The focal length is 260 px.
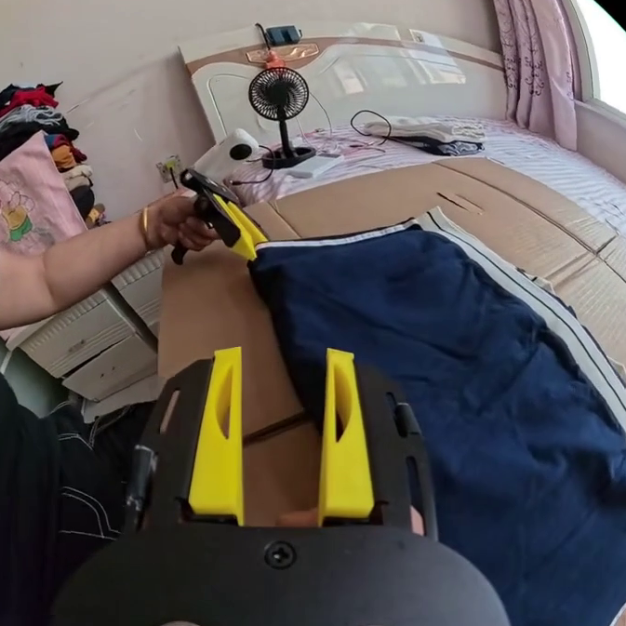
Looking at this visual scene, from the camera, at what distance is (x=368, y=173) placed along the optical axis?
0.904m

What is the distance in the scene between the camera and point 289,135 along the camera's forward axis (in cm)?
140.8

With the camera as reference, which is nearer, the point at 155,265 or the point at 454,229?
the point at 454,229

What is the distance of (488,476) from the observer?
0.650 ft

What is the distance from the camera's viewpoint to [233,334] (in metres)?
0.427

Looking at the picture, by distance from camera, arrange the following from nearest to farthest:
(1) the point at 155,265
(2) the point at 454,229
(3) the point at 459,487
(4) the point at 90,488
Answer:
(3) the point at 459,487 → (4) the point at 90,488 → (2) the point at 454,229 → (1) the point at 155,265

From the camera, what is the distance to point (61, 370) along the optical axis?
1179mm

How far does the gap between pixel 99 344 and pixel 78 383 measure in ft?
1.536

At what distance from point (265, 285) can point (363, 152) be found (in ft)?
3.583

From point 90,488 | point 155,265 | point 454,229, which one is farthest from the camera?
point 155,265

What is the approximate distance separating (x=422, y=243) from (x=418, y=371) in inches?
11.44

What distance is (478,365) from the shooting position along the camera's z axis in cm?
28.6

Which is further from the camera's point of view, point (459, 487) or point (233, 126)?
point (233, 126)

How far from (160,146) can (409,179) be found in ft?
5.149

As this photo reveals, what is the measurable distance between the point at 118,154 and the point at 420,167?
1775mm

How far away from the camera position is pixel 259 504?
0.795 ft

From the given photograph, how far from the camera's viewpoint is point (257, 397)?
339 mm

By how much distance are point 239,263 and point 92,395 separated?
185.0cm

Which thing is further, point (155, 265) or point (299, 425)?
point (155, 265)

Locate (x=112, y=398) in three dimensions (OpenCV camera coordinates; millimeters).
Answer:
(-1484, 590, 1480)

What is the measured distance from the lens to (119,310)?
46.98 inches

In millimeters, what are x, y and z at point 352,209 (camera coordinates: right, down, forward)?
(111, -280, 685)

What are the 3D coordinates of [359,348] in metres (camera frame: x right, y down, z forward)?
(0.060, 0.044, 0.330)
